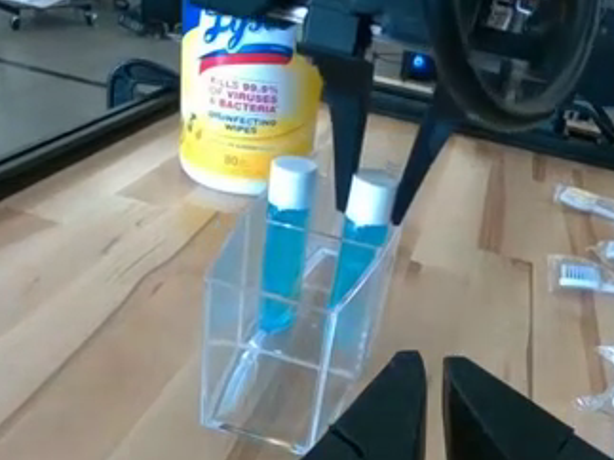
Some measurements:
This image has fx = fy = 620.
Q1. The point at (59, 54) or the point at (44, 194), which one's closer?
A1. point at (44, 194)

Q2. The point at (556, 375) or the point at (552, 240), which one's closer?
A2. point at (556, 375)

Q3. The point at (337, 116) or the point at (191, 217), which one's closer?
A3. point at (337, 116)

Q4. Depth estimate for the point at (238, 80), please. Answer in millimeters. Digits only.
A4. 460

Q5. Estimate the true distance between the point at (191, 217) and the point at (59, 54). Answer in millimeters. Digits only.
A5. 3641

